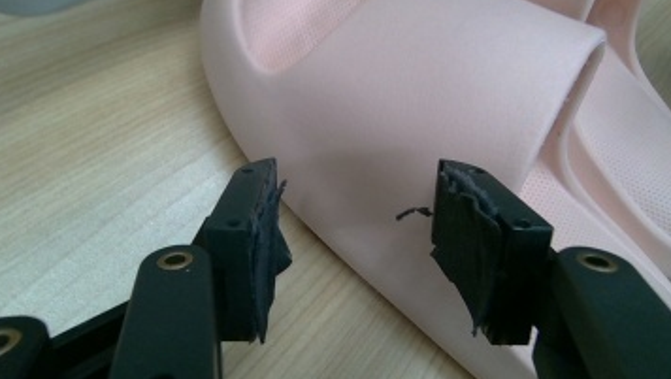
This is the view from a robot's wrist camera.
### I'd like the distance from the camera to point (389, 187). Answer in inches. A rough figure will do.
About 5 in.

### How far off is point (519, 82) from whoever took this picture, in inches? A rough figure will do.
Point (519, 82) sits about 5 in away.

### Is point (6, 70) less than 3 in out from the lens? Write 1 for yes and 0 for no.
0

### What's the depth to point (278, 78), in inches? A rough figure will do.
About 5 in from the camera.

